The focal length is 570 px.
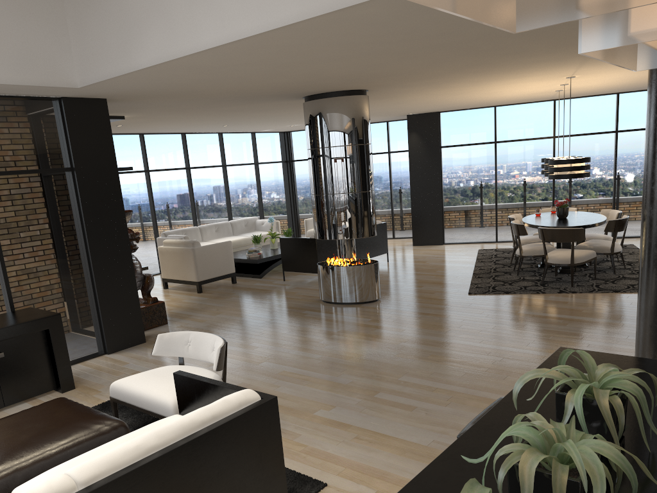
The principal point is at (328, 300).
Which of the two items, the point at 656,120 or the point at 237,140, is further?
the point at 237,140

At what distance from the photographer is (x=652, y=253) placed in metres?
2.87

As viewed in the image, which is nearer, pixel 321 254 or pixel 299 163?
pixel 321 254

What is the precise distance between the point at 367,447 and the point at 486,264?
6.49 meters

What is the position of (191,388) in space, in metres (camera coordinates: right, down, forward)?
(-0.78, 0.50, 3.23)

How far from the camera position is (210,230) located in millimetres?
11904

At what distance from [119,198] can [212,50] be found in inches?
105

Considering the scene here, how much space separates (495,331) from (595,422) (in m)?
4.68

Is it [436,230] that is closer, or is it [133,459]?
[133,459]

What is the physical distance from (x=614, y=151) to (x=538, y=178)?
1.42 m

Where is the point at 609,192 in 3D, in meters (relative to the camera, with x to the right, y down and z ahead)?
(5.48, -2.10, 11.04)

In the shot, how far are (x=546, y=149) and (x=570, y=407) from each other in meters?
10.9

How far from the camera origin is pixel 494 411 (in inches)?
69.5

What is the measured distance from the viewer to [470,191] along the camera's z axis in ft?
38.8

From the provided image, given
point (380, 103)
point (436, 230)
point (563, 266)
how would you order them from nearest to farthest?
1. point (563, 266)
2. point (380, 103)
3. point (436, 230)

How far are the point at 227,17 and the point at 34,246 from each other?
323 centimetres

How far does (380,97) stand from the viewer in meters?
8.08

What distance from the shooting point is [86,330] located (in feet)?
20.4

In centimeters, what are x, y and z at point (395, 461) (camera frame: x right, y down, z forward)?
(43, 102, 359)

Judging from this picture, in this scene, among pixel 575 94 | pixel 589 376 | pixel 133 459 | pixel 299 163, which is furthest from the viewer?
pixel 299 163

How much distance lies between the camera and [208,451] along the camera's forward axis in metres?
2.53

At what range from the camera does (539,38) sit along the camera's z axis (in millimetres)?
4703

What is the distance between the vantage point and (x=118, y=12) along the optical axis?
463 centimetres
